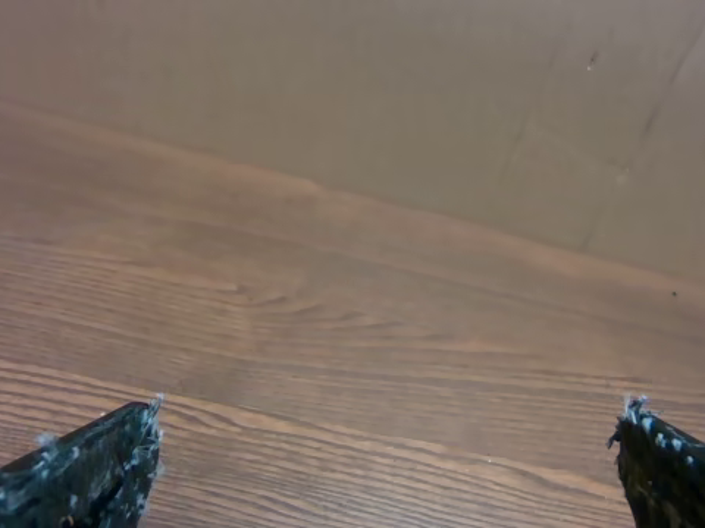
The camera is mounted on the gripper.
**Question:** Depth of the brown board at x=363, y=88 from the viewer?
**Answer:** 22.1 in

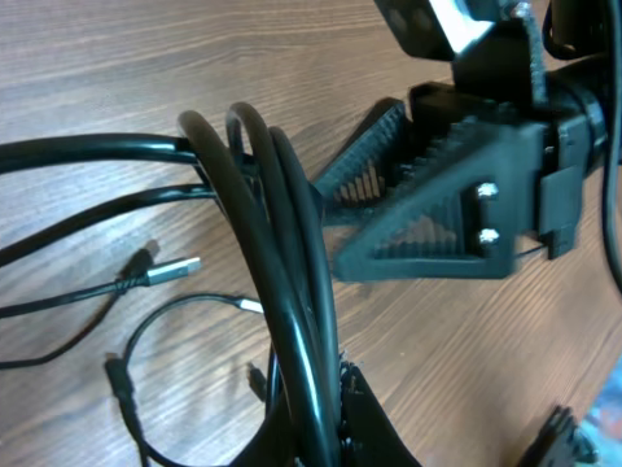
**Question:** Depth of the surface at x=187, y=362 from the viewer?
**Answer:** 13.3 in

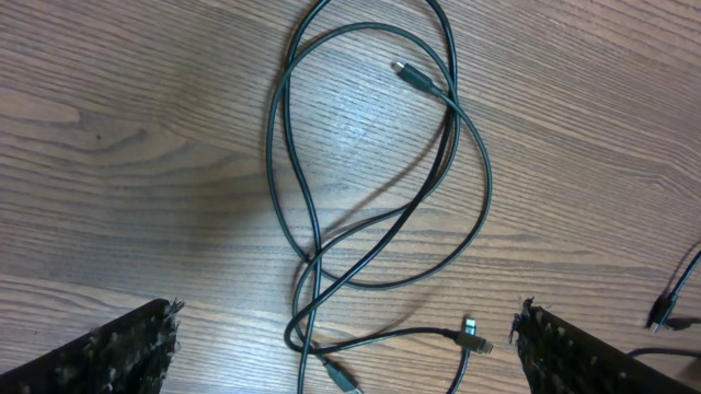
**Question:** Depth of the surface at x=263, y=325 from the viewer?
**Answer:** 11.4 in

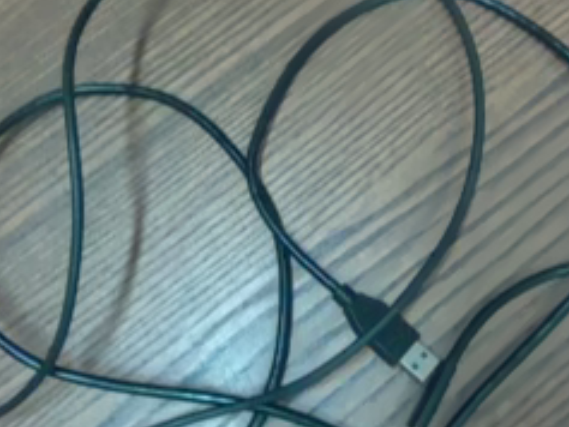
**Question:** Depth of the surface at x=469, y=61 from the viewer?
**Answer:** 13.2 in

